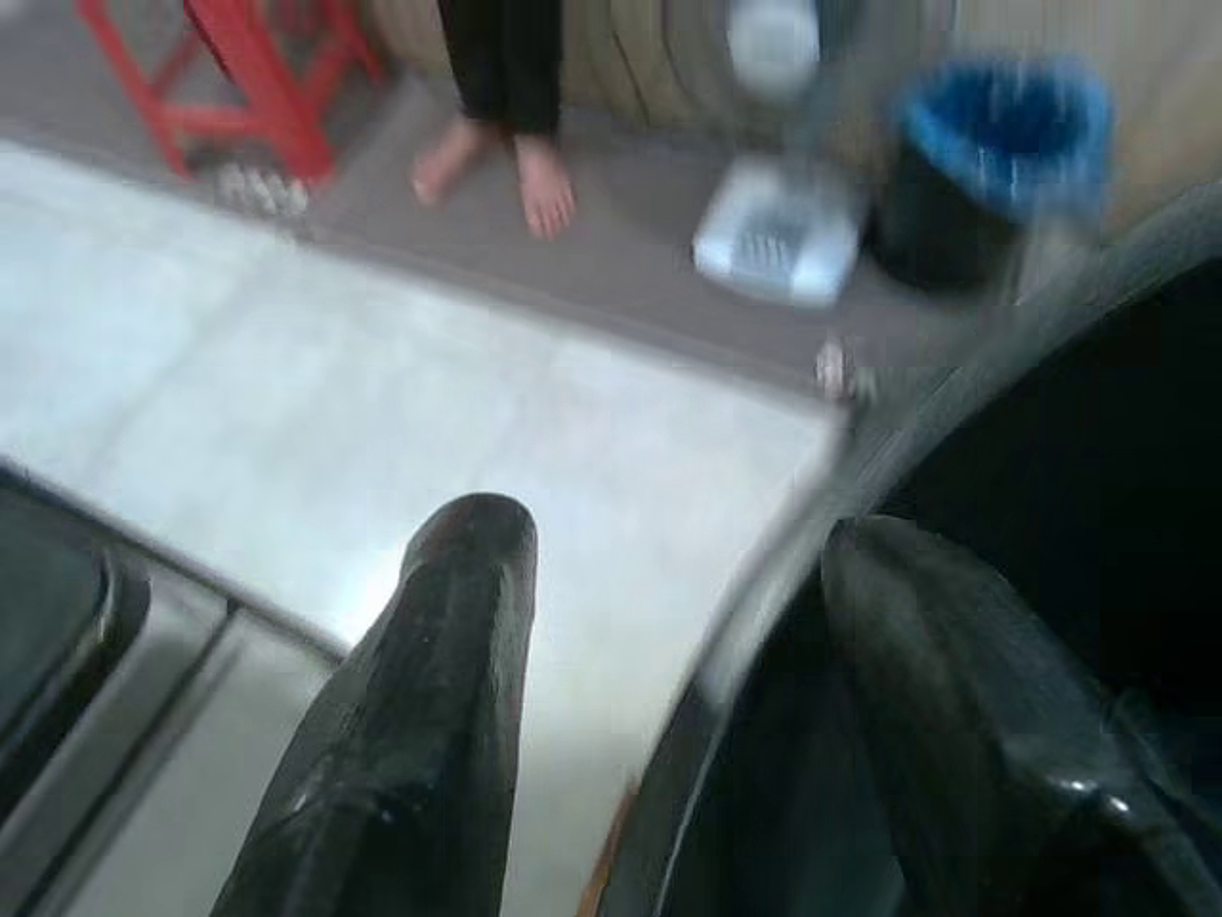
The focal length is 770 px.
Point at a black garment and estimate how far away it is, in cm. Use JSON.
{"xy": [503, 42], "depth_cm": 98.7}
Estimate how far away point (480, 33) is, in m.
0.980
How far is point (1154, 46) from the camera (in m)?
0.867
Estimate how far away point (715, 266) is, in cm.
108.6
